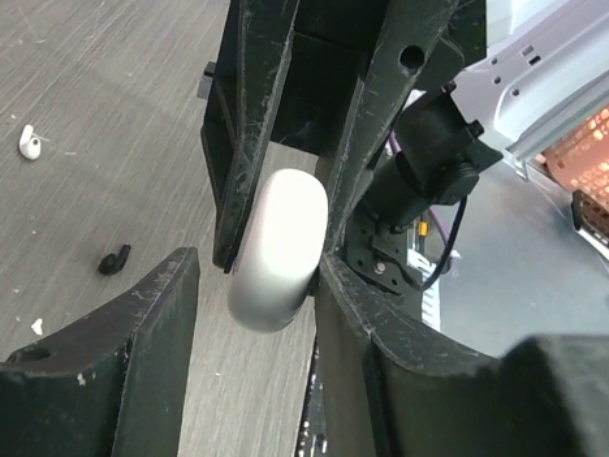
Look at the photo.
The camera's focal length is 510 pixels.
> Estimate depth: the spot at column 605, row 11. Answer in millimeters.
Close to 375 mm.
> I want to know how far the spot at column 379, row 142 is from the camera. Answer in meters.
Close to 0.165 m.
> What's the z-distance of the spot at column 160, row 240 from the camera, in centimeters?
Its depth is about 38.6 cm.
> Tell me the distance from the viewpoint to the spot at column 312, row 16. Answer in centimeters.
Depth: 17.9 cm.
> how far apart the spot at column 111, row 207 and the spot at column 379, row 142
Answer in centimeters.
27.2 cm or so.
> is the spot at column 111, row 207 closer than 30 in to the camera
Yes.
